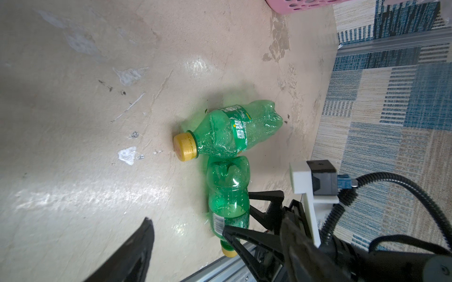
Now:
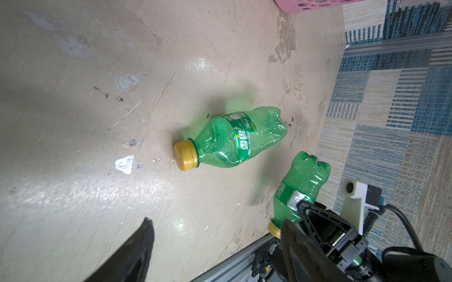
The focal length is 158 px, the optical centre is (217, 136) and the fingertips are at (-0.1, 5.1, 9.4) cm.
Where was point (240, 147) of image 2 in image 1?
[237, 137]
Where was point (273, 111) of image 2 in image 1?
[268, 103]
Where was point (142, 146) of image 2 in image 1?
[144, 138]
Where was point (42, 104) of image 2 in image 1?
[51, 96]
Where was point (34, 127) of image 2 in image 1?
[44, 117]
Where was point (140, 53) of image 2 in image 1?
[141, 50]
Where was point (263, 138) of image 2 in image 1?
[259, 128]
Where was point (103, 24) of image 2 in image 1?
[107, 22]
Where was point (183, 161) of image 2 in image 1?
[183, 152]
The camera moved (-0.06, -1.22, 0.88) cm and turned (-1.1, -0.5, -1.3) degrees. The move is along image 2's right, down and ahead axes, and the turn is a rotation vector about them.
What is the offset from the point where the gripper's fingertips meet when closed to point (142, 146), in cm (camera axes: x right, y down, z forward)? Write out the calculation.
In image 1: (144, 138)
Lens distortion: small
With the camera's turn undone = (144, 138) rotated by (1.1, 0.5, 1.3) degrees = (146, 133)
Shift in y = 133 - 146 = -13 px
Pixels from centre = 133 - 136 = -3 px
Depth = (focal length * move down - pixels from centre * move ahead) / shift = (158 * (-1.22) - (-3) * 0.88) / (-13) = (-192.76 - (-2.64)) / (-13) = -190.12 / (-13) = 14.6 cm
Right of the camera = (x - centre x) * depth / focal length = (142 - 217) * 14.6 / 158 = -6.9 cm
Down from the camera = (y - centre y) * depth / focal length = (146 - 136) * 14.6 / 158 = 0.9 cm
From the fingertips = (right, down, depth) - fingertips = (-6.9, 0.9, 14.6) - (-0.1, 5.1, 9.4) = (-6.8, -4.2, 5.2) cm
Between the fingers? no
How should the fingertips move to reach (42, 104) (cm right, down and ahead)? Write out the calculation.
In image 1: (51, 96)
Lens distortion: small
With the camera's turn undone = (51, 96) rotated by (1.1, 0.5, 1.3) degrees = (54, 89)
Shift in y = 89 - 104 = -15 px
Pixels from centre = 89 - 136 = -47 px
Depth = (focal length * move down - pixels from centre * move ahead) / shift = (158 * (-1.22) - (-47) * 0.88) / (-15) = (-192.76 - (-41.36)) / (-15) = -151.4 / (-15) = 10.1 cm
Right of the camera = (x - centre x) * depth / focal length = (42 - 217) * 10.1 / 158 = -11.2 cm
Down from the camera = (y - centre y) * depth / focal length = (104 - 136) * 10.1 / 158 = -2.0 cm
From the fingertips = (right, down, depth) - fingertips = (-11.2, -2.0, 10.1) - (-0.1, 5.1, 9.4) = (-11.1, -7.1, 0.7) cm
Between the fingers? no
